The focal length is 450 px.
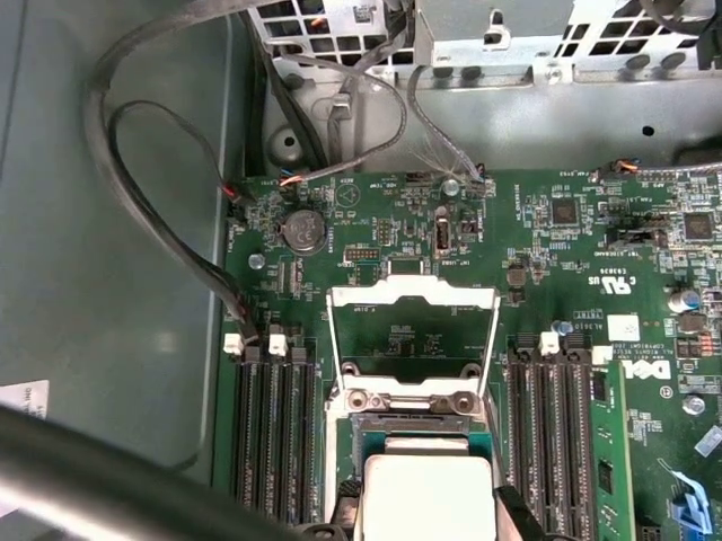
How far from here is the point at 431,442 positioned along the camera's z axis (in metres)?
0.15

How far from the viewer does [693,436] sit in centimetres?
18.8

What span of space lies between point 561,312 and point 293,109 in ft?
0.56

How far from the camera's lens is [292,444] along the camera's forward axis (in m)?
0.20

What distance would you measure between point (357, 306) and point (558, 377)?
9.5 centimetres

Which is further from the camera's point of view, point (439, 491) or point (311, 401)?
point (311, 401)

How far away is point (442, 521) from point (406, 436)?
2.8cm

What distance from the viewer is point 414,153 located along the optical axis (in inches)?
9.18

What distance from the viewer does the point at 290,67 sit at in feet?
0.78

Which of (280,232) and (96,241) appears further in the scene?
(280,232)

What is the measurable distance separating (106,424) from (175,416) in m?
0.04

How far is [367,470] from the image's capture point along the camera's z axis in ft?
0.49

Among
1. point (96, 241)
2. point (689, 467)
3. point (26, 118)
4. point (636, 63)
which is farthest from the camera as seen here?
point (636, 63)

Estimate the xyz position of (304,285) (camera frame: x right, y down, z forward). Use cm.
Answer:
(-2.8, 0.5, 21.6)

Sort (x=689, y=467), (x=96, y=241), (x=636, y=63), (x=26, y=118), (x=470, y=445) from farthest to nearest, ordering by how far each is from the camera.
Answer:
(x=636, y=63)
(x=689, y=467)
(x=470, y=445)
(x=96, y=241)
(x=26, y=118)

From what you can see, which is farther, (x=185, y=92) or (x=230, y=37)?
(x=230, y=37)

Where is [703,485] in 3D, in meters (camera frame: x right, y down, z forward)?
(0.143, 0.088, 0.185)

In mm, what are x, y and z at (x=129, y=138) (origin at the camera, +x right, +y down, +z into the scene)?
(-78, -46, 148)

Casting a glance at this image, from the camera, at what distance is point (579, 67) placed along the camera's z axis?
9.14 inches

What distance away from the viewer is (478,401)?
0.634 ft

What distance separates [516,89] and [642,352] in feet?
0.48

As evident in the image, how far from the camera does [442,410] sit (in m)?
0.19

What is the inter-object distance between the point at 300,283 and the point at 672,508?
18.8 centimetres
